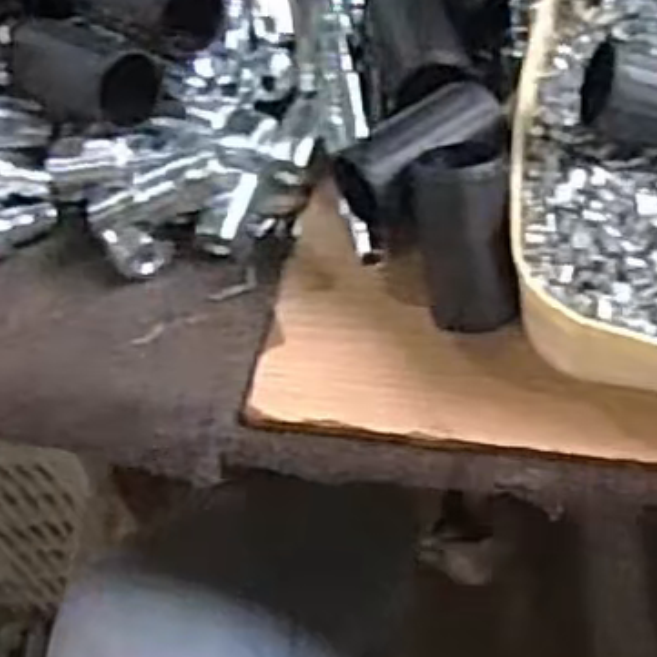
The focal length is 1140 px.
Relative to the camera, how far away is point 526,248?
14.82 inches

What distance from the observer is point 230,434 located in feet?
1.37

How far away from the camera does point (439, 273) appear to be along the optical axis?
0.40 metres

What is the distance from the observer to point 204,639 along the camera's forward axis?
0.55 metres

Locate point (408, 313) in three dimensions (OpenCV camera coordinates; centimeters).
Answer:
(3.1, -0.6, 43.0)

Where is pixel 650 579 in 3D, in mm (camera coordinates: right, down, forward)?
(262, 203, 922)

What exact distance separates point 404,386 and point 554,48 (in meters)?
0.15

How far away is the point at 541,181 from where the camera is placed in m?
0.39

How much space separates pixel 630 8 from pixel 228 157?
175 millimetres

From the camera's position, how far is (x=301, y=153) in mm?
462

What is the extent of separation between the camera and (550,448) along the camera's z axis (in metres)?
0.39

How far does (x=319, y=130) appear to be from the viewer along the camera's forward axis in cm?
46.5

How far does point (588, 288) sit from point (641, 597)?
622 millimetres

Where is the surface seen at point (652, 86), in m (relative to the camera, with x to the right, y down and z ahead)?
(0.108, -0.081, 0.366)

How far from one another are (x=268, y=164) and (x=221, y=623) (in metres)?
0.23

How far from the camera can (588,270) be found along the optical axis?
37.2 centimetres
